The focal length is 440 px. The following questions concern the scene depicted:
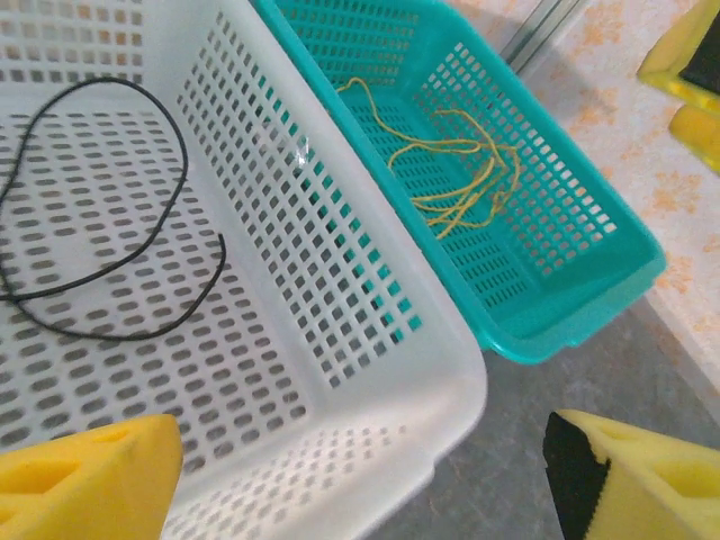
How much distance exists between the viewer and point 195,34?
30.4 centimetres

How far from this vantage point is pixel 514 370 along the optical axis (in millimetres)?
371

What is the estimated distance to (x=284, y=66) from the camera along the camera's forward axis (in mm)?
266

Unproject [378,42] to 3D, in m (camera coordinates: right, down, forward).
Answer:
(0.024, -0.233, 0.448)

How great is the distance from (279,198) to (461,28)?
31.7 centimetres

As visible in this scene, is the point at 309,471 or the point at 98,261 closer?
the point at 309,471

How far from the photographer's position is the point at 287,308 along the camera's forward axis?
0.922ft

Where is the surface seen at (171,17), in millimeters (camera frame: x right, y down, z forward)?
(-126, -175, 302)

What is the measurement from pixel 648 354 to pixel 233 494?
1.524 ft

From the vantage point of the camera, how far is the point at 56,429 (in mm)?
203

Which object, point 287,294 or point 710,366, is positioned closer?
point 287,294

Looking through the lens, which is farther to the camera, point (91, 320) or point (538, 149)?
point (538, 149)

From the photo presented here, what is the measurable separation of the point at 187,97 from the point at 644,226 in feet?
1.278

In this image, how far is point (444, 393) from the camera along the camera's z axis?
0.649ft

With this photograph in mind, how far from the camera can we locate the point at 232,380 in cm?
25.2

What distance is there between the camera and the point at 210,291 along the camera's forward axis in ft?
0.904

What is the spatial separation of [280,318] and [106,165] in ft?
0.505

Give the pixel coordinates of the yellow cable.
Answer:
[456, 150]

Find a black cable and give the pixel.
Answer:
[169, 210]
